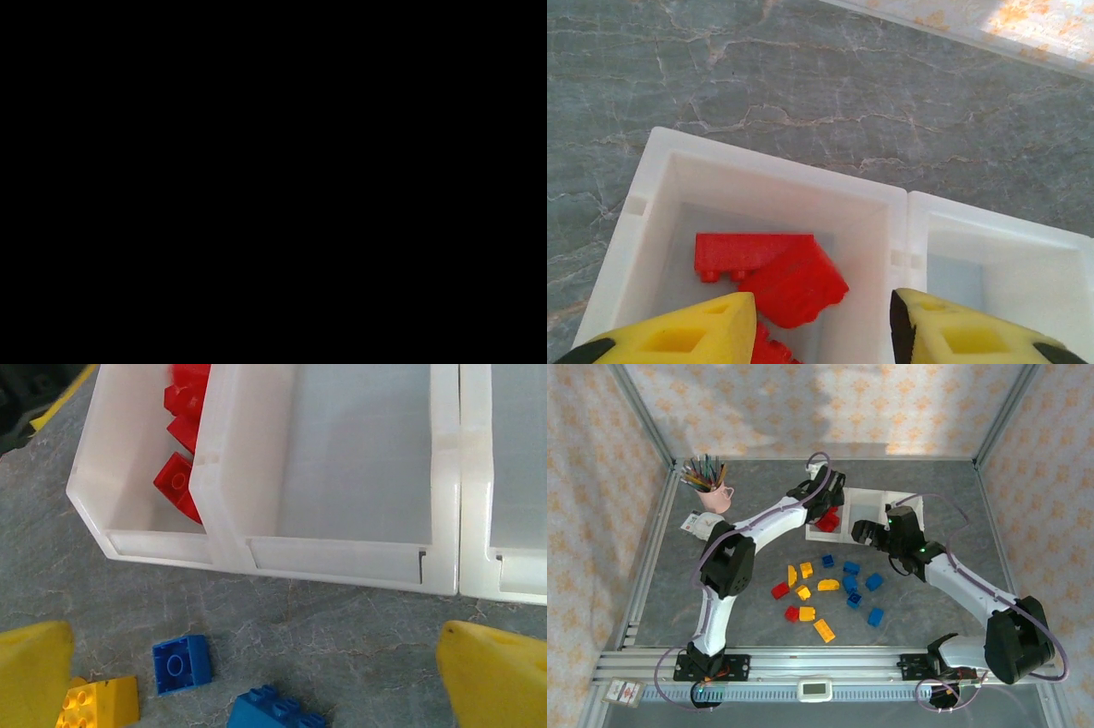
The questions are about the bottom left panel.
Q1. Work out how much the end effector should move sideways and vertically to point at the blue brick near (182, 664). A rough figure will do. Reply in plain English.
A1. Approximately 5 cm left and 12 cm down.

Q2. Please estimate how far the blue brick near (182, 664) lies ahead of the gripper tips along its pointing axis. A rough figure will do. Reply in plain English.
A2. The blue brick near (182, 664) is 10 cm ahead.

